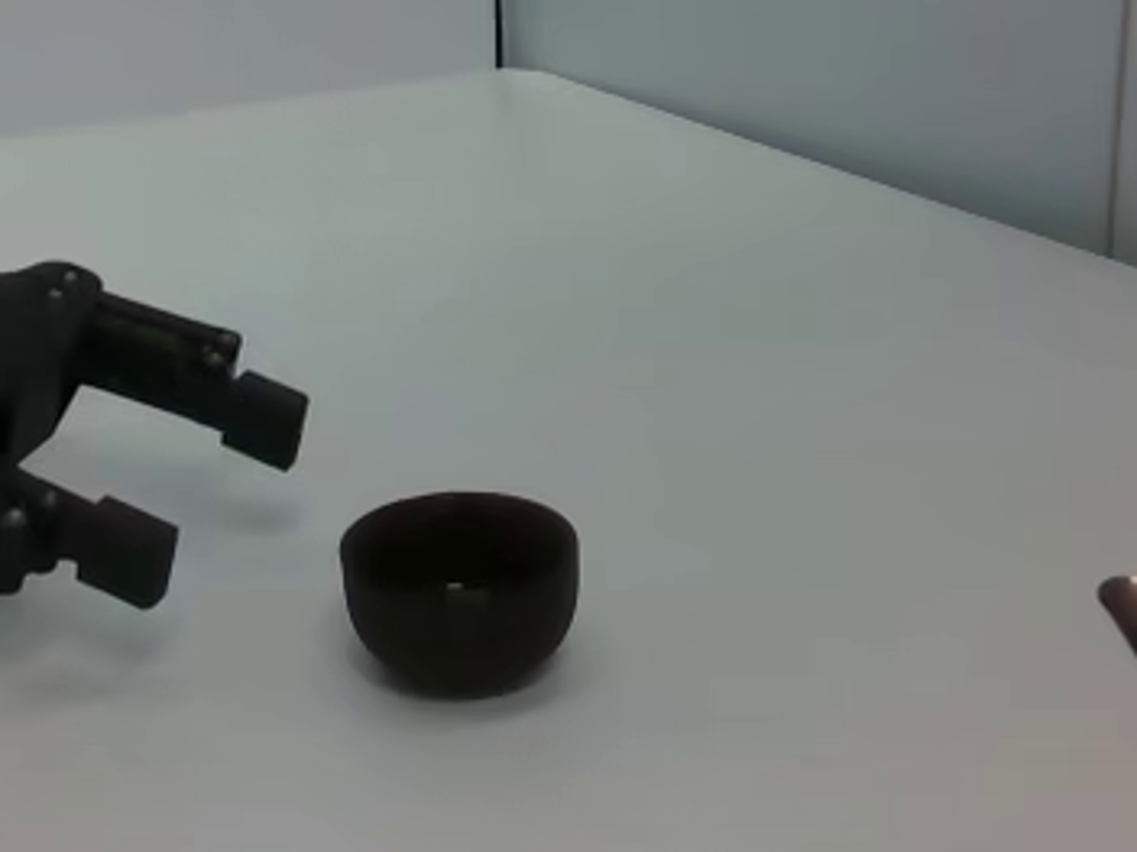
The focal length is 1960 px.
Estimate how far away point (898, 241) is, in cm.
70.9
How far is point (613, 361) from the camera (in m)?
0.60
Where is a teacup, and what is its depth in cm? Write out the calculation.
Pixel: (458, 584)
Endpoints: (344, 596), (574, 596)
Apparent size = 574 - 344 = 230 px
Actual size ≈ 4.8 cm
Depth = focal length · actual size / apparent size = 1960 · 4.8 / 230 = 40.9 cm
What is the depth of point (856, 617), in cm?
44.2
